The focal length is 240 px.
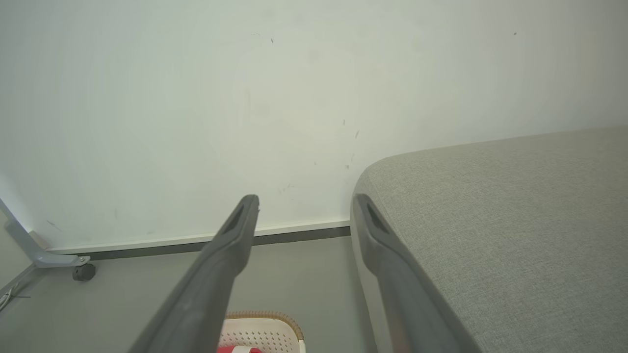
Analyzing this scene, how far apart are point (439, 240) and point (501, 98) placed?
0.537 meters

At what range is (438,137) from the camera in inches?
25.13

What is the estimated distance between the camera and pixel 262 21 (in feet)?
1.687

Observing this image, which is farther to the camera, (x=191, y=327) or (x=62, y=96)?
(x=62, y=96)

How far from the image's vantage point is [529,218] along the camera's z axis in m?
0.271

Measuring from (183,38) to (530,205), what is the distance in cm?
72.1

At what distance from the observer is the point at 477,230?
28.0cm

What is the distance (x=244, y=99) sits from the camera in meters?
0.594

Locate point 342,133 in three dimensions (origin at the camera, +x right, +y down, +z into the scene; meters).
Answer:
(0.078, -0.171, 0.635)

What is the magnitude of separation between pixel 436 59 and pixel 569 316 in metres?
0.564

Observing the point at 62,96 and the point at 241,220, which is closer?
the point at 241,220

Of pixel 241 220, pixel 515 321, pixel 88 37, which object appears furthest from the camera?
pixel 88 37

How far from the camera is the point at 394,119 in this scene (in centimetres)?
61.7

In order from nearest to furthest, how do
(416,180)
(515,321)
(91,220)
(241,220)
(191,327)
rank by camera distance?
1. (191,327)
2. (241,220)
3. (515,321)
4. (416,180)
5. (91,220)

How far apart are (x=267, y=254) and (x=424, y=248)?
59.2 centimetres

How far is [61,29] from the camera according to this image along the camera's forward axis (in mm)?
509

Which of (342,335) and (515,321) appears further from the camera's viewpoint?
(342,335)

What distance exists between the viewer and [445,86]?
0.577 meters

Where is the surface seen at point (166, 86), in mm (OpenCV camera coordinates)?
(-362, -275, 578)

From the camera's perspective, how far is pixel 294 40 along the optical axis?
53.2cm

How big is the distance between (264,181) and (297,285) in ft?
1.032

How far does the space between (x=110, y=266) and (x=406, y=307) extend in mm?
1084

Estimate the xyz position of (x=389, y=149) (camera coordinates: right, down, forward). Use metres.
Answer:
(0.212, -0.131, 0.656)
